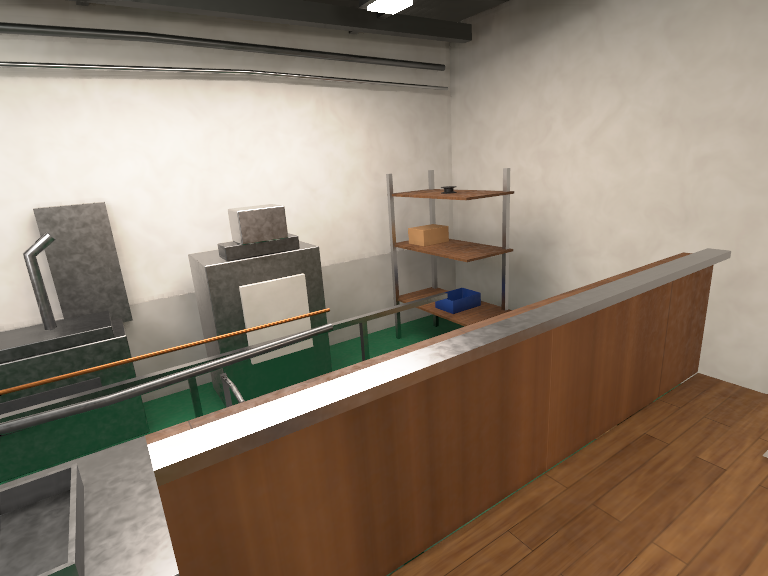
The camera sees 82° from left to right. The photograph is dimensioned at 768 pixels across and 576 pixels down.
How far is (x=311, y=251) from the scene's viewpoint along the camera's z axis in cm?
495.2

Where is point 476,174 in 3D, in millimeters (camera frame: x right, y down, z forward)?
(1420, -1742, 6793)

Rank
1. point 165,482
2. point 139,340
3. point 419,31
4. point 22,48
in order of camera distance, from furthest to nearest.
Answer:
point 419,31
point 139,340
point 22,48
point 165,482

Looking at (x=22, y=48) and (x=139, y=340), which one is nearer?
(x=22, y=48)

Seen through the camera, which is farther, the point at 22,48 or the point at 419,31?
the point at 419,31

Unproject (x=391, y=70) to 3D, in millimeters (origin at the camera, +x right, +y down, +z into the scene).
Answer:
(106, -3073, 6253)

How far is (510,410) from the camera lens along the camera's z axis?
2.118m

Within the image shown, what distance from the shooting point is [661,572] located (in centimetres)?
179.9

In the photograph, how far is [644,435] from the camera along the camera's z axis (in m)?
2.646

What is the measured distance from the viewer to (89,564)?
2.014 meters

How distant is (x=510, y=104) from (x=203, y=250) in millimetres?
4450

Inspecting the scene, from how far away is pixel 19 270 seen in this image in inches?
173.66

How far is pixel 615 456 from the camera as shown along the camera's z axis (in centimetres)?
248.4

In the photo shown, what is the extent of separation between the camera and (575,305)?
2.155m

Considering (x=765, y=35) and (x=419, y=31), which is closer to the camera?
(x=765, y=35)

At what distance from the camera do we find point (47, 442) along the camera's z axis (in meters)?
4.148

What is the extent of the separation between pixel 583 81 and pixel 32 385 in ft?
19.176

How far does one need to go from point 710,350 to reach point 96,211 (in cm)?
649.5

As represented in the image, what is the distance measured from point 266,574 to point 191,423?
1.946ft

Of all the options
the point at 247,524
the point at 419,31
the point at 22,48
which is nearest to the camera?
the point at 247,524

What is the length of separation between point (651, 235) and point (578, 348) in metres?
3.259

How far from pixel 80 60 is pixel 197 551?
4898mm

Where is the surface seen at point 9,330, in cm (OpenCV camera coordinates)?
(-366.4, 41.6, 432.9)
